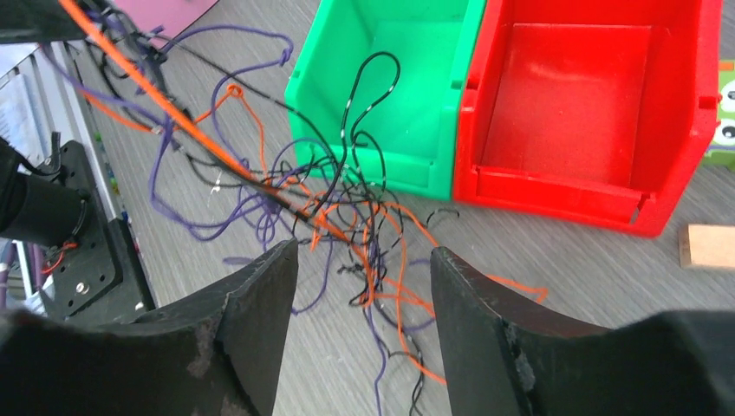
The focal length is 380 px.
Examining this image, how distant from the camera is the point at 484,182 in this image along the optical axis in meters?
0.238

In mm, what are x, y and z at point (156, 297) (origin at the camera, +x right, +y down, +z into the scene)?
(-195, 81, 340)

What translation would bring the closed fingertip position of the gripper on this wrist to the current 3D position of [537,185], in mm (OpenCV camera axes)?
(105, -32, 77)

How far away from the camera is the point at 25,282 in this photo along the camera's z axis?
394mm

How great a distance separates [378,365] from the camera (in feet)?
0.869

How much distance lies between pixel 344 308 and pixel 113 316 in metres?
0.227

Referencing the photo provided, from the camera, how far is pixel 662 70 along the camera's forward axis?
23.3 cm

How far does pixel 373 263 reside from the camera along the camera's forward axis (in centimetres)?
28.4

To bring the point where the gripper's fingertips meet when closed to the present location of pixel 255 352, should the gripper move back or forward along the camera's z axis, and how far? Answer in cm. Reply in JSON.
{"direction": "back", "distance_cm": 5.4}

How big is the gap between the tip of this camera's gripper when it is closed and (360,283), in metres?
0.143

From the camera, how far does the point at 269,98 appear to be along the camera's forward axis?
1.212ft

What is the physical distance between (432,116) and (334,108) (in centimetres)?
8.0

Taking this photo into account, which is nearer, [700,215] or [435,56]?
[700,215]

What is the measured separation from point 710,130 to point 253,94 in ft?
1.160

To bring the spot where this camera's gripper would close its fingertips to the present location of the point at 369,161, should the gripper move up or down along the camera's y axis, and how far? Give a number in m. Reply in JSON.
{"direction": "up", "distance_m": 0.051}

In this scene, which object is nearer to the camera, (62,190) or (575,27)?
(575,27)

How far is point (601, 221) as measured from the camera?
221 millimetres

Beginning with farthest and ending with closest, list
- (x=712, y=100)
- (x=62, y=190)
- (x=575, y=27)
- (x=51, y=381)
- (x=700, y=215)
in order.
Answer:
(x=62, y=190) → (x=575, y=27) → (x=700, y=215) → (x=712, y=100) → (x=51, y=381)

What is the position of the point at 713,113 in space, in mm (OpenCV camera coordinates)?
(165, -46, 178)

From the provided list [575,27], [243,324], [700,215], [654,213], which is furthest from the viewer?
[575,27]

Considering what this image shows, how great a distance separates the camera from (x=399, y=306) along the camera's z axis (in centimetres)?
27.3

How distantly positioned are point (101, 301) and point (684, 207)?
1.567 ft

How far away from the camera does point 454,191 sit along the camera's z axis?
0.821 ft

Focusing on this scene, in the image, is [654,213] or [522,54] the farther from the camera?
[522,54]

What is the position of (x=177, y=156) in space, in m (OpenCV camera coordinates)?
(-0.198, -0.054, 0.384)

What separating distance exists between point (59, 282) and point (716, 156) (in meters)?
0.546

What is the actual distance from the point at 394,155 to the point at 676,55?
17.5 centimetres
